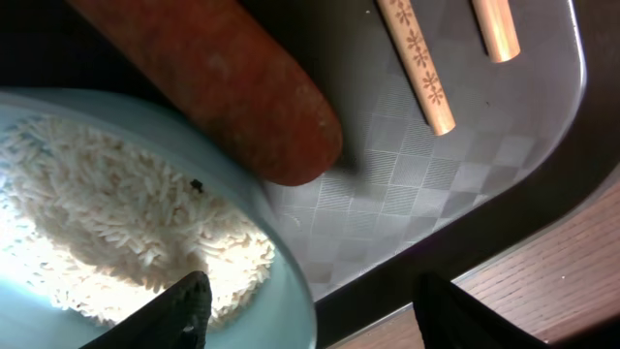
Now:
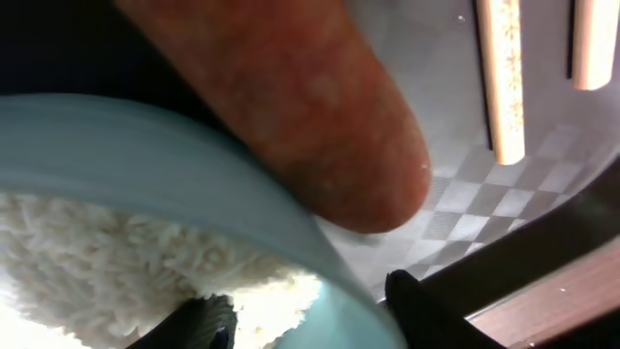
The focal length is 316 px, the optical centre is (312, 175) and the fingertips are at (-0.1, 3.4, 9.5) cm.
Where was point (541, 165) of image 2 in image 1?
[487, 139]
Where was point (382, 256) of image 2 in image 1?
[349, 230]
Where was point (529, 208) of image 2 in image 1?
[489, 184]
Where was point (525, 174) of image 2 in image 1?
[473, 148]
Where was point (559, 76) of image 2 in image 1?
[478, 55]
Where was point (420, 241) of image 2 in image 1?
[383, 216]
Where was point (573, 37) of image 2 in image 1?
[477, 18]
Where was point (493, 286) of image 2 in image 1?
[472, 256]
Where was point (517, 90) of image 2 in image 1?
[428, 66]
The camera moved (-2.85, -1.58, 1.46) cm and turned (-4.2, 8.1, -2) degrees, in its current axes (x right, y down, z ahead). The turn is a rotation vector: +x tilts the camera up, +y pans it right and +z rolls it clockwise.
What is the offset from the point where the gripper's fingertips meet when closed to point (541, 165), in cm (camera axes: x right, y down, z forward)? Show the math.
Match in image 1: (487, 139)
Lens distortion: small
Without the rotation = (487, 139) rotated by (4.2, -8.1, 2) degrees = (435, 123)
Disparity in x = 435 − 541 = -106 px
Pixels from centre = 435 − 312 = 123 px
Depth = (focal length × move right − pixels from centre × move ahead) / disparity = (316 × (-2.85) − 123 × 1.46) / (-106) = (-900.6 − 179.58) / (-106) = -1080.18 / (-106) = 10.2 cm
Right of the camera = (x − centre x) × depth / focal length = (541 − 312) × 10.2 / 316 = 7.4 cm
Down from the camera = (y − centre y) × depth / focal length = (165 − 175) × 10.2 / 316 = -0.3 cm
From the fingertips = (right, down, depth) − fingertips = (7.4, -0.3, 10.2) − (-0.1, 3.4, 9.5) = (7.5, -3.7, 0.7) cm
Between the fingers? no
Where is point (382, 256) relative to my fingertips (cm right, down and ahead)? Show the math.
Match in image 1: (349, 230)
Lens distortion: small
Without the rotation = (349, 230) rotated by (4.2, -8.1, 2) degrees = (302, 207)
Disparity in x = 302 − 382 = -80 px
Pixels from centre = 302 − 312 = -10 px
Depth = (focal length × move right − pixels from centre × move ahead) / disparity = (316 × (-2.85) − (-10) × 1.46) / (-80) = (-900.6 − (-14.6)) / (-80) = -886 / (-80) = 11.1 cm
Right of the camera = (x − centre x) × depth / focal length = (382 − 312) × 11.1 / 316 = 2.5 cm
Down from the camera = (y − centre y) × depth / focal length = (256 − 175) × 11.1 / 316 = 2.8 cm
From the fingertips = (right, down, depth) − fingertips = (2.5, 2.8, 11.1) − (-0.1, 3.4, 9.5) = (2.6, -0.6, 1.6) cm
Between the fingers? no
